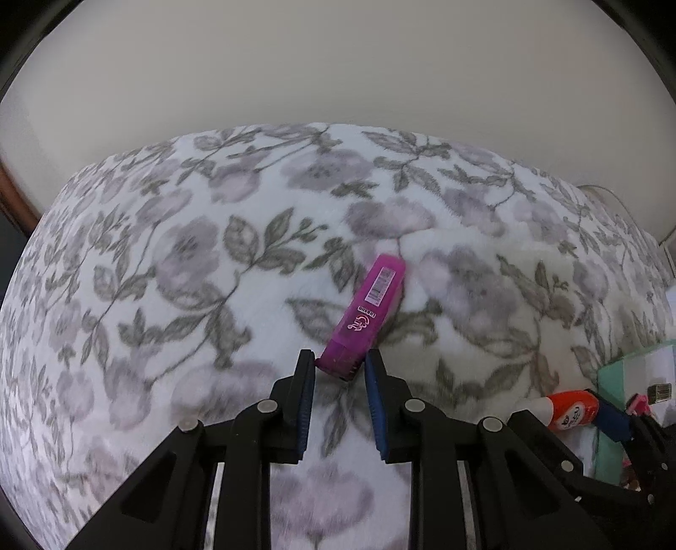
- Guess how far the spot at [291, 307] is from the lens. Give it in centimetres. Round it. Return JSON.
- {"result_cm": 15}
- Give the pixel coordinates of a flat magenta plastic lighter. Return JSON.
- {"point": [366, 315]}
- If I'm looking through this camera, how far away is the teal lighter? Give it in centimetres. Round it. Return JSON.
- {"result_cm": null}
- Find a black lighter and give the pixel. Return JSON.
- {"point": null}
